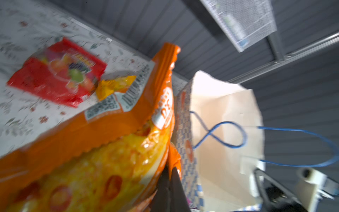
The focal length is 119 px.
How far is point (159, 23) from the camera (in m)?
0.48
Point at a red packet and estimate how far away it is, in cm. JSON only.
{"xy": [55, 73], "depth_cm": 29.2}
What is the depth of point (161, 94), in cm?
7.0
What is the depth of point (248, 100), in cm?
33.8
